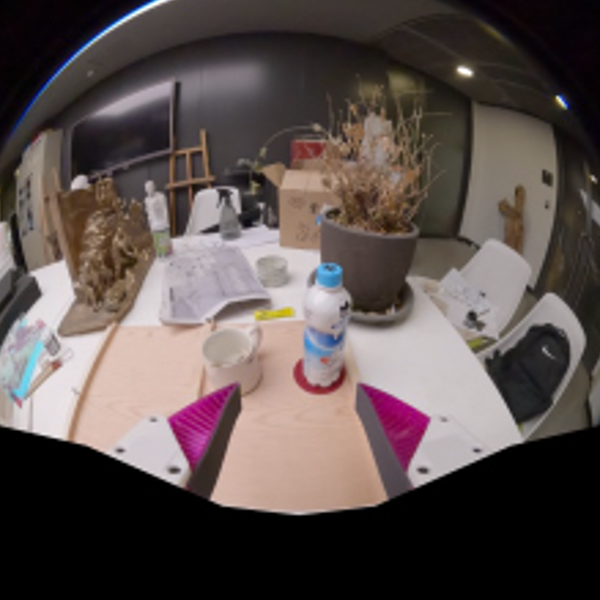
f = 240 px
the red coaster near (308, 387) depth - 379 mm
farther item, the light wooden table near (157, 376) vs the open magazine near (206, 278) - The open magazine
estimated depth of the brown dried plant near (110, 256) - 547 mm
deeper object, the small pale cup near (234, 346) vs pixel (431, 190) - Pixel (431, 190)
range to pixel (163, 436) - 79 mm
range to pixel (247, 423) - 324 mm
sensor-to-pixel (439, 220) distance - 3126 mm
